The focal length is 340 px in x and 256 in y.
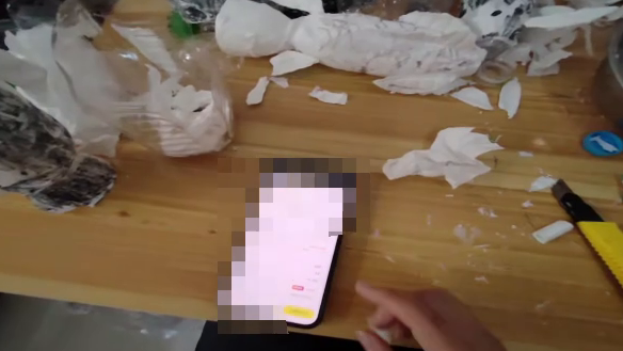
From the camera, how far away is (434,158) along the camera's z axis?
290 mm

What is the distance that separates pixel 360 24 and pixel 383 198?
20.2 centimetres

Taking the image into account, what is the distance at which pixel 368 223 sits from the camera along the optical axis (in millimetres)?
291

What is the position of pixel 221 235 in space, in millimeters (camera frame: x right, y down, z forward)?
(-67, 59, 253)

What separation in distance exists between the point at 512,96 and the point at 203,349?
0.49 meters

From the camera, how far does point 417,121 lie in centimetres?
32.6

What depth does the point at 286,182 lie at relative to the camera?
0.33 metres

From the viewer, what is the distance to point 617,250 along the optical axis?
26.9cm

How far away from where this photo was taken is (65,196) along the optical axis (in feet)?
0.89

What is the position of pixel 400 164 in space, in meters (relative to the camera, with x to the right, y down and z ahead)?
(0.075, -0.013, 0.286)

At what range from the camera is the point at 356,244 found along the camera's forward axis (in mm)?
285

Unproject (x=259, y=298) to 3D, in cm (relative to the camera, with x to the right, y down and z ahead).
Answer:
(-3.9, 12.3, 25.8)

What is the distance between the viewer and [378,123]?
326mm

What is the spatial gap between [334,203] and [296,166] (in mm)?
60

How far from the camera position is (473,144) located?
28.2 centimetres

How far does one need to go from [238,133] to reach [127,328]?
83.0cm
